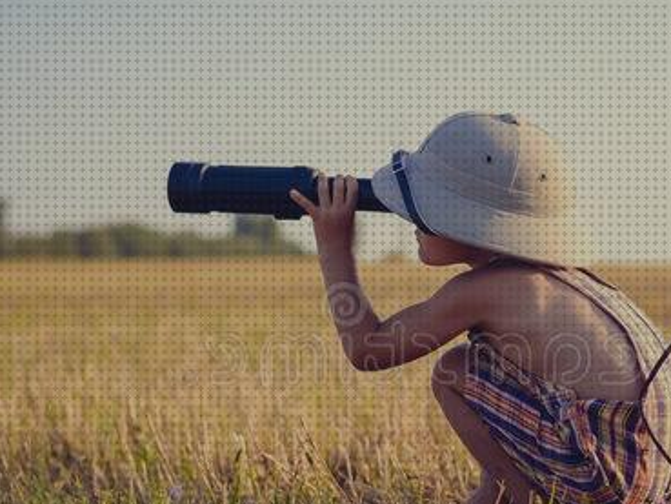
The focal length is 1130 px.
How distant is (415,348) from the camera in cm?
325

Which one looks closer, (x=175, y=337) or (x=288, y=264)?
(x=175, y=337)

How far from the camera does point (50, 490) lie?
426 cm

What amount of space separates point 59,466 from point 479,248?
233 centimetres

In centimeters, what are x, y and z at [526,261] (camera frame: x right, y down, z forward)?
(55, 2, 323)

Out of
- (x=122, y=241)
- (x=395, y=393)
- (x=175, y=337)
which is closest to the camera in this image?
(x=395, y=393)

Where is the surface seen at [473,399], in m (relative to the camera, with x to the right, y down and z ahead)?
(0.42, 0.45, 3.44)

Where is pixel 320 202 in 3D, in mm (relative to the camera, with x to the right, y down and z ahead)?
(-41, -145, 3429)

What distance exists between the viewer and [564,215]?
3207mm

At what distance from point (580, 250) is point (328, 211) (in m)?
0.76

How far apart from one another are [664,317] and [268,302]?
749 cm

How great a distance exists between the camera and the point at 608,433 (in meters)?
3.16

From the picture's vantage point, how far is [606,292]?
11.0 ft

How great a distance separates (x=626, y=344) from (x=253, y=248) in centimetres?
2967

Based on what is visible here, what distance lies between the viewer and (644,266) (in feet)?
117

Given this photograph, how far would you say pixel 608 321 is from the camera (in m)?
3.18

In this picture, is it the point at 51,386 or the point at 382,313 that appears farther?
the point at 382,313

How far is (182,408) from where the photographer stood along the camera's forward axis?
557cm

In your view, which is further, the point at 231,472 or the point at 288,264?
the point at 288,264

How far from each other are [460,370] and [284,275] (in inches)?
1042

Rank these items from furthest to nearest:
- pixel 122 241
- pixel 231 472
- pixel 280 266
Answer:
pixel 122 241, pixel 280 266, pixel 231 472

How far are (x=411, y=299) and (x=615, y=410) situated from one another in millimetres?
13541

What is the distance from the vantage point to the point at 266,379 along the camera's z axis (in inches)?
237
